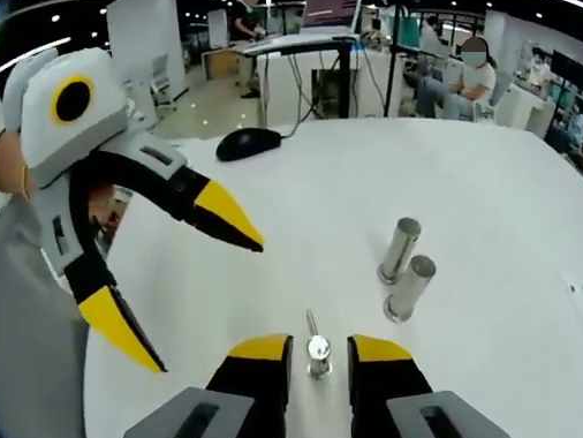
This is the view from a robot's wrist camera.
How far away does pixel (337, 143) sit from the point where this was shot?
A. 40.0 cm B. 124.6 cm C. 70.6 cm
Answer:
A. 40.0 cm
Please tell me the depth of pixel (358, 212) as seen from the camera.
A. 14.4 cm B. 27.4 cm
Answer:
B. 27.4 cm
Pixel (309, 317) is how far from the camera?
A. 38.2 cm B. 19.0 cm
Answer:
B. 19.0 cm
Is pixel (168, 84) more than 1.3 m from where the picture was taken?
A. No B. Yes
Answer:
B. Yes
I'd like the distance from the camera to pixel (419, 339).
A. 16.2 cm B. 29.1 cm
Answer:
A. 16.2 cm
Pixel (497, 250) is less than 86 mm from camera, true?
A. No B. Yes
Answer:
A. No
